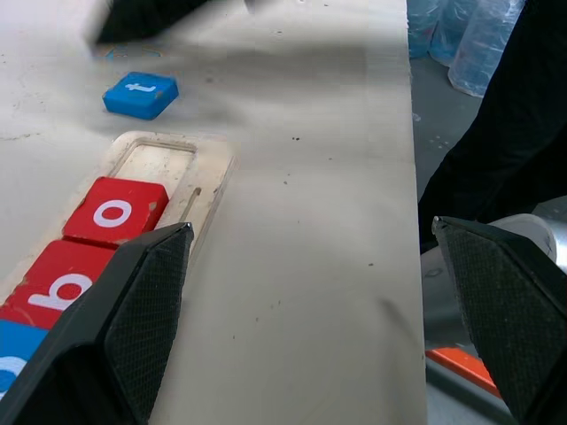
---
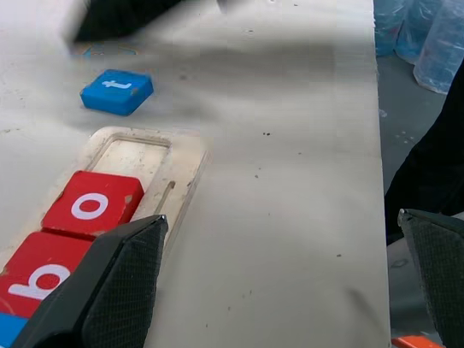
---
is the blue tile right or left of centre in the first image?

left

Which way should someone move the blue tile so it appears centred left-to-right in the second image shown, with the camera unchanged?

right

